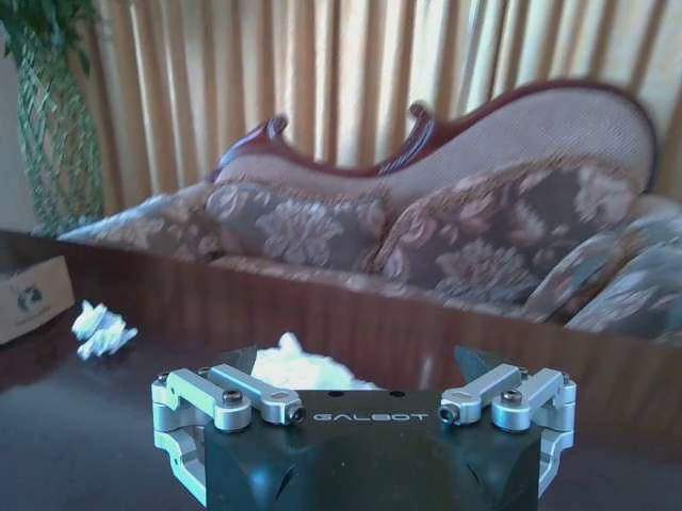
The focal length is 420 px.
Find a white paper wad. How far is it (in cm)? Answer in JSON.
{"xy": [34, 295], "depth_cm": 41.5}
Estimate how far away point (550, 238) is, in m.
1.25
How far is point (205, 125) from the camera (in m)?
2.38
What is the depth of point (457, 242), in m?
1.33
